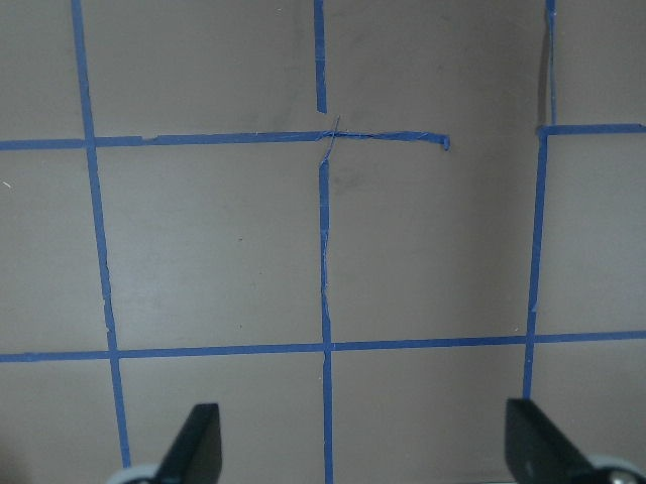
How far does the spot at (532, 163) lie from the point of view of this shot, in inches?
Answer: Looks like 20.0 inches.
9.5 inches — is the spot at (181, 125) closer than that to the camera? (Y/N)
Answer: N.
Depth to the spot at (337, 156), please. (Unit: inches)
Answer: 19.7 inches or so.
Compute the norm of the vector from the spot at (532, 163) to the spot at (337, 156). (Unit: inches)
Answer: Roughly 8.3 inches in a straight line.
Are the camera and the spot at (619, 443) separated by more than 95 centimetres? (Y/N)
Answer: N.
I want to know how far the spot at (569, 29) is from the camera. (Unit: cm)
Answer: 48.2 centimetres.
